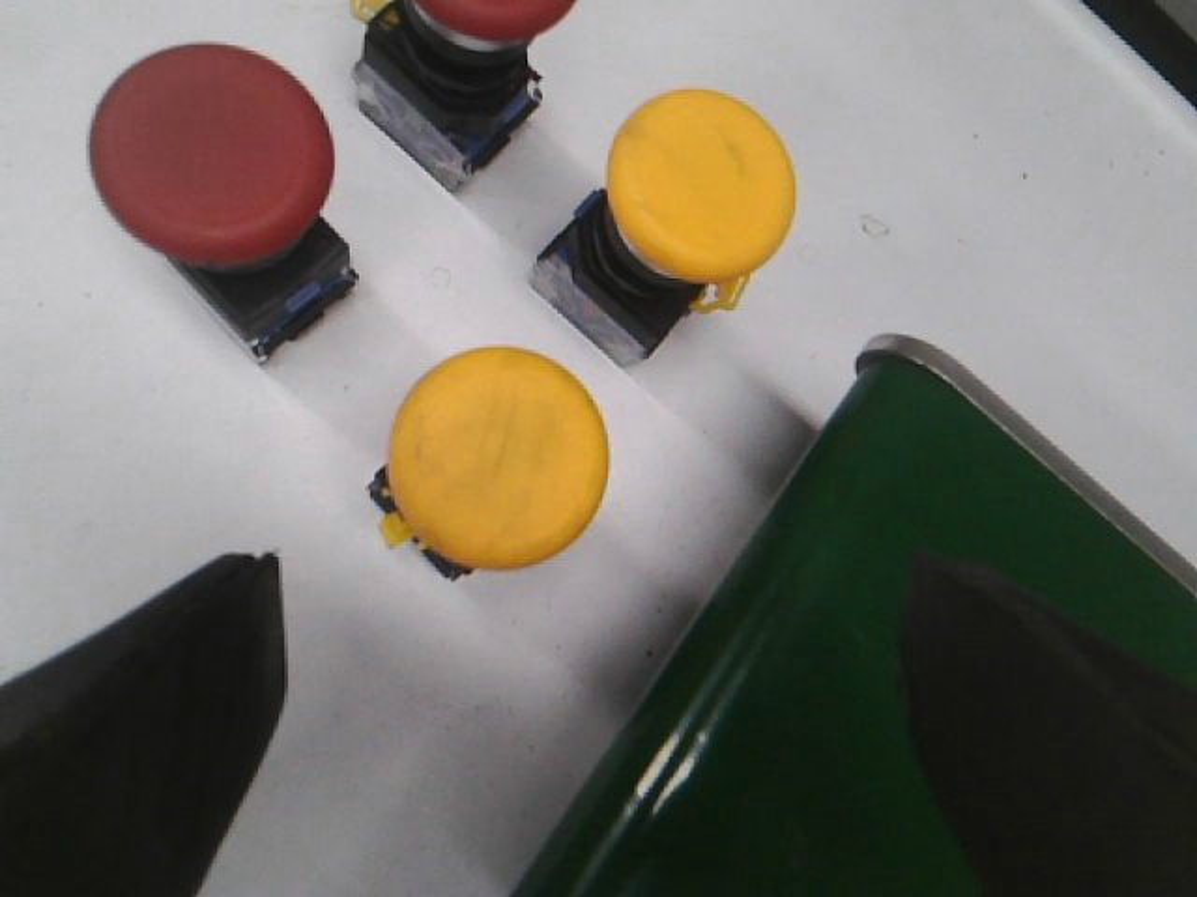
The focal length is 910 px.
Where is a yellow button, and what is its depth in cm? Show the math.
Position in the image: (496, 471)
Opposite edges: (497, 348), (497, 567)
Apparent size = 567 - 348 = 219 px
Physical size: about 3.8 cm
Depth = focal length * physical size / apparent size = 910 * 3.8 / 219 = 15.8 cm
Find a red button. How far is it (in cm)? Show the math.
Position in the image: (210, 139)
Opposite edges: (211, 45), (211, 266)
Apparent size = 266 - 45 = 221 px
Physical size: about 3.9 cm
Depth = focal length * physical size / apparent size = 910 * 3.9 / 221 = 16.1 cm
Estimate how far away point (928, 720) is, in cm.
9.9
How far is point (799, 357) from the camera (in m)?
0.258
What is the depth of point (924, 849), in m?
0.168
